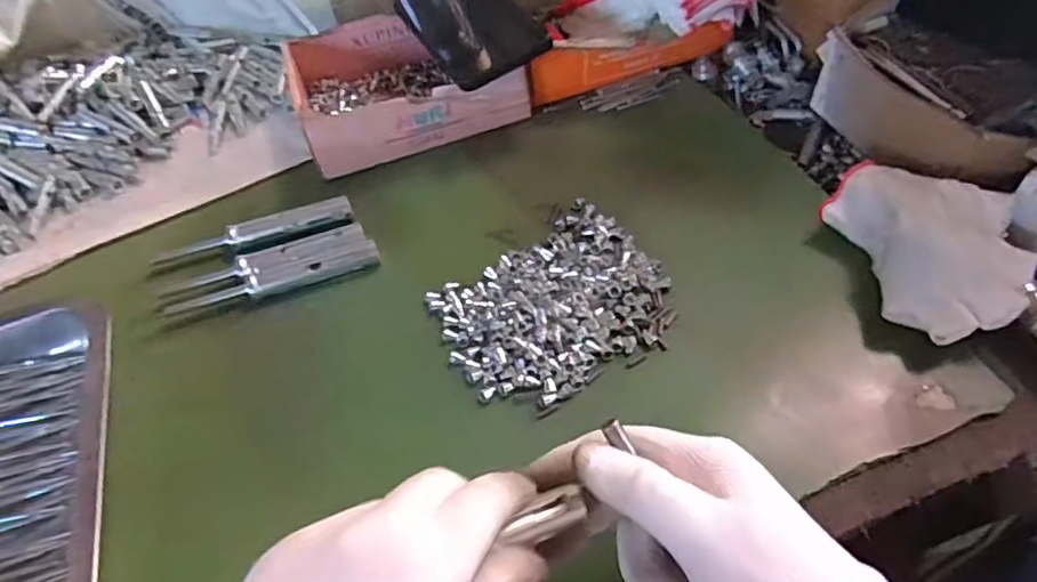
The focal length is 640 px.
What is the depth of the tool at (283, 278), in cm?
43.4
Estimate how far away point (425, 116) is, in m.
0.501
